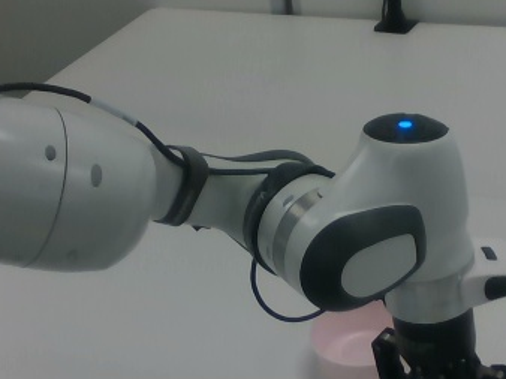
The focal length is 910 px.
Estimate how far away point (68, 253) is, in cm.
58.5
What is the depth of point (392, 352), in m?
0.906
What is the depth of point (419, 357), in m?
0.830
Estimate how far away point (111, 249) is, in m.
0.600
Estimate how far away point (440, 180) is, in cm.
72.9
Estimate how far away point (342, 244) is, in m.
0.698
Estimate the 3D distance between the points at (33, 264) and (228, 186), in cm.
22.6
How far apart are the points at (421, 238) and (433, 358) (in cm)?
14.5
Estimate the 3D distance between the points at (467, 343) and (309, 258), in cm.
21.3
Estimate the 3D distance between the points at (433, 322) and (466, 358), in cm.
5.2
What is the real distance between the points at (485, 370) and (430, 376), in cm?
6.0
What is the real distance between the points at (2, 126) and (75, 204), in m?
0.065
